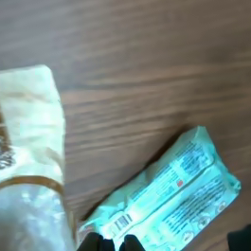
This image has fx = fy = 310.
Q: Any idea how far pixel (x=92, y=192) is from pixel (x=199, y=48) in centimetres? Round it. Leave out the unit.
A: 15
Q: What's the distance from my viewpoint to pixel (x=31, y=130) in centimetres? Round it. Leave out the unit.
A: 21
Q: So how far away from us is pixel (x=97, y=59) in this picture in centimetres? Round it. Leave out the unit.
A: 24
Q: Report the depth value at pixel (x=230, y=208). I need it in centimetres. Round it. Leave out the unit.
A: 29
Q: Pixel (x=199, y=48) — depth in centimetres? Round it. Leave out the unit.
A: 27
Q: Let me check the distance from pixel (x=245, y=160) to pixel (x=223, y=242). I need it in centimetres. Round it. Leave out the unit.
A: 8
